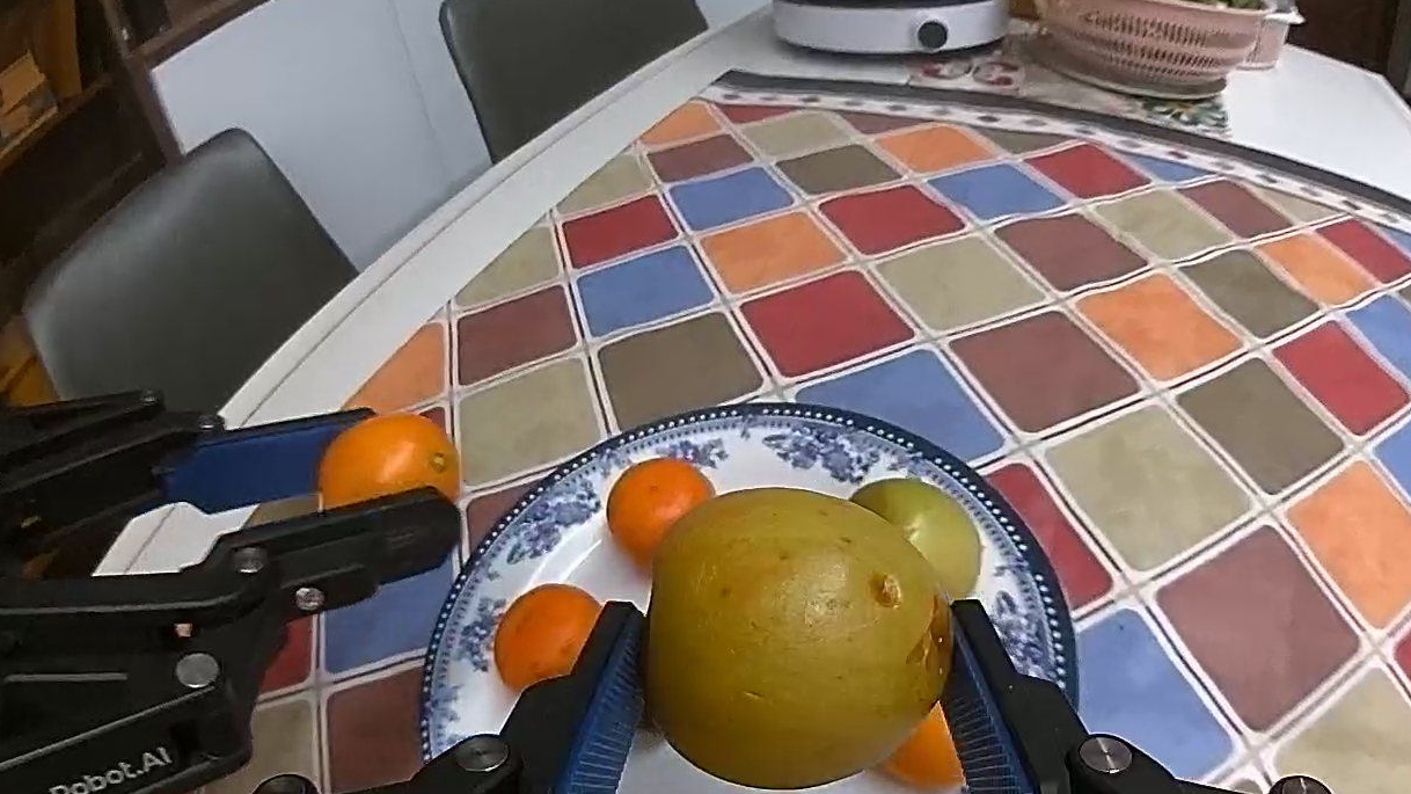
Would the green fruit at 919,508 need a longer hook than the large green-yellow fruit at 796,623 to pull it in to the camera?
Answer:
yes
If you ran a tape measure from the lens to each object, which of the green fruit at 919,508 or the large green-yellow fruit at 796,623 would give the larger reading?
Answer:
the green fruit
